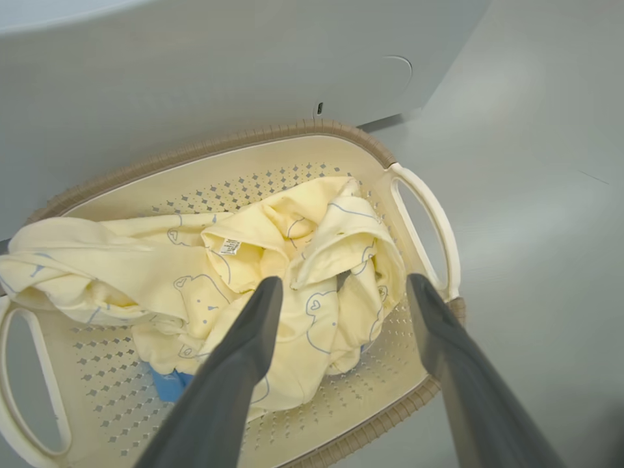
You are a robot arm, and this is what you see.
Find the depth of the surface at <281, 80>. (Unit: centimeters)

26.6

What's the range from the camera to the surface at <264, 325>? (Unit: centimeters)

8.6

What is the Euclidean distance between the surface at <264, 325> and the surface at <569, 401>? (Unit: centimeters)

47.7

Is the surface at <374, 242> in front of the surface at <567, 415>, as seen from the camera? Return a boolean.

true

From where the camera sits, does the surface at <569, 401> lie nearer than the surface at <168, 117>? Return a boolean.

false

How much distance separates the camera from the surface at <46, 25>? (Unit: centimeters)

16.3

